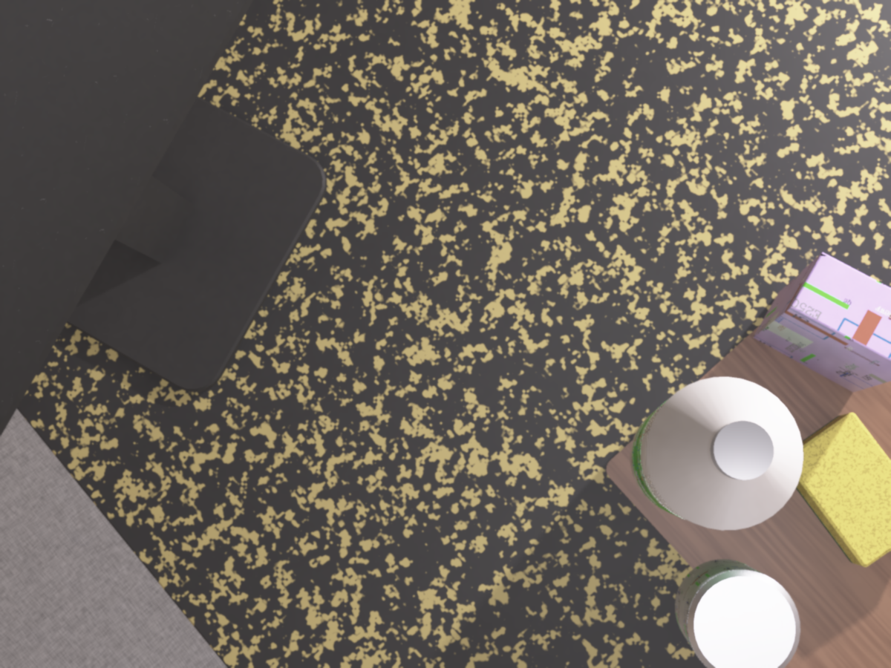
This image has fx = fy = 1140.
The camera sees the monitor located at (99, 188) at a depth of 77.2 cm.
Checking the bottle located at (719, 454) against pixel (700, 536), the farther from the camera turns out to be pixel (700, 536).
Pixel (302, 157) is at a depth of 94.2 cm.
Depth-wise, of pixel (866, 329) and the sponge located at (849, 488), the nearer is pixel (866, 329).
From the bottle located at (719, 454) to the can located at (736, 617) it is 22.9 cm.
The estimated distance from the sponge located at (849, 488) to the monitor located at (99, 188) is 57.2 cm.
Comparing the can located at (736, 617) with pixel (726, 92), the nearer to the camera is the can located at (736, 617).
The distance from the camera to pixel (370, 212) is 94.0 cm.
